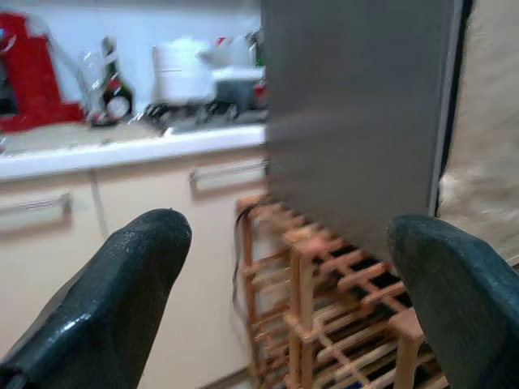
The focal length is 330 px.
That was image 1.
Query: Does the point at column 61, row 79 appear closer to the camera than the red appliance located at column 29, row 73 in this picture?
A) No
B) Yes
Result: A) No
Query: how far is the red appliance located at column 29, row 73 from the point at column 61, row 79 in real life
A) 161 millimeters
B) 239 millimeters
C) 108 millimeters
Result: A) 161 millimeters
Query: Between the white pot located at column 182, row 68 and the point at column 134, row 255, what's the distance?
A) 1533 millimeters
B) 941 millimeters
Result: B) 941 millimeters
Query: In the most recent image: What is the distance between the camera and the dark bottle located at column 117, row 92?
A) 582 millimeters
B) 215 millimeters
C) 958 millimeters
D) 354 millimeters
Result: C) 958 millimeters
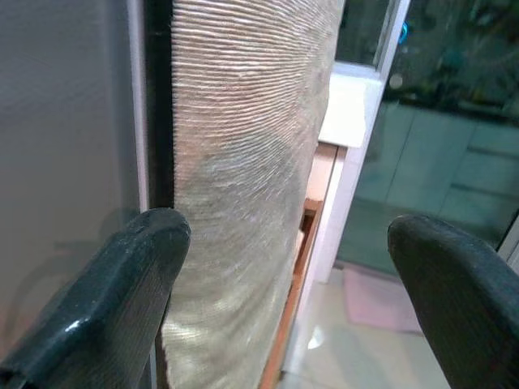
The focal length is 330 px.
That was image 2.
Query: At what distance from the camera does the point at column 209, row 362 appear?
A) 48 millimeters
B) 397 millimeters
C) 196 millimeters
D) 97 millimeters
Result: C) 196 millimeters
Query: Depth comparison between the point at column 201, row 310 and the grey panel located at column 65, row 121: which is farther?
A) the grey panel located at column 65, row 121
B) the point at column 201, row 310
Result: B) the point at column 201, row 310
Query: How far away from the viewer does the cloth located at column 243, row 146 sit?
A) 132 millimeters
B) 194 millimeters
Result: A) 132 millimeters
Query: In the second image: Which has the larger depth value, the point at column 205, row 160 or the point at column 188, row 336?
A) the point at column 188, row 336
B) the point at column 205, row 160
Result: A) the point at column 188, row 336
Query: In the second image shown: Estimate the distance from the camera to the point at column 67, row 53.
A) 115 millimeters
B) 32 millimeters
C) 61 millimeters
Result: A) 115 millimeters
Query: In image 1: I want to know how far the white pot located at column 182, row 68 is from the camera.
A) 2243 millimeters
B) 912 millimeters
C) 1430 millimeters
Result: B) 912 millimeters
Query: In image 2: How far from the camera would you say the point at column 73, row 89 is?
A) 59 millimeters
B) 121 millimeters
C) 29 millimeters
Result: B) 121 millimeters
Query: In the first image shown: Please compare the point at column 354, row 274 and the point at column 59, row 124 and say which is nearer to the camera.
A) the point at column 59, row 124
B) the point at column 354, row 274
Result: B) the point at column 354, row 274
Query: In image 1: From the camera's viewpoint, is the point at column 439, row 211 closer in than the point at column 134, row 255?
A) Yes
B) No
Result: B) No
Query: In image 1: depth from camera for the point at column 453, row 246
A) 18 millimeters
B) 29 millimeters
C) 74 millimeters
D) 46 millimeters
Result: C) 74 millimeters
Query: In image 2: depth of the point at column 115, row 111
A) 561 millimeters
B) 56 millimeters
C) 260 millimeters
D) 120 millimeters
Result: D) 120 millimeters
